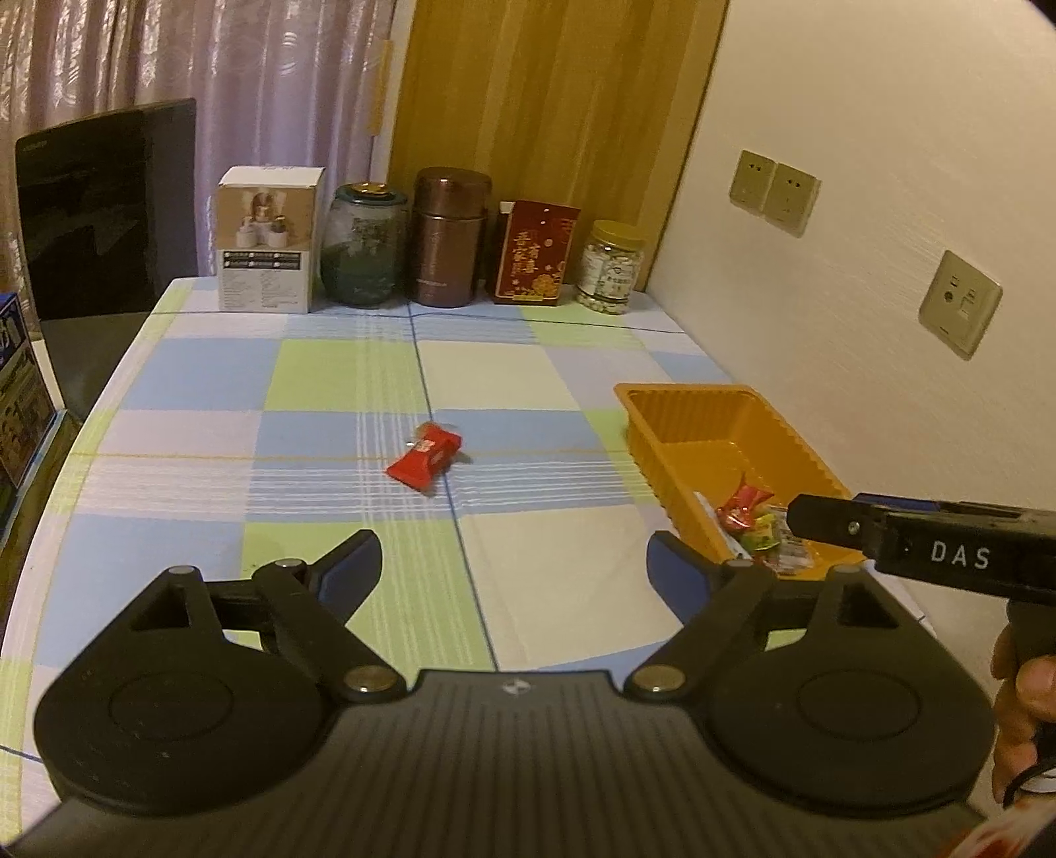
[INFO] the red snack packet observed depth: 17 in.
[INFO] the orange tray at (x=680, y=410)–the brown canister at (x=447, y=238) distance: 15 in.
[INFO] more distant: the white box at (x=268, y=238) or the small candy jar: The small candy jar.
[INFO] range the red box at (x=536, y=253) to the small candy jar at (x=611, y=268): 5 in.
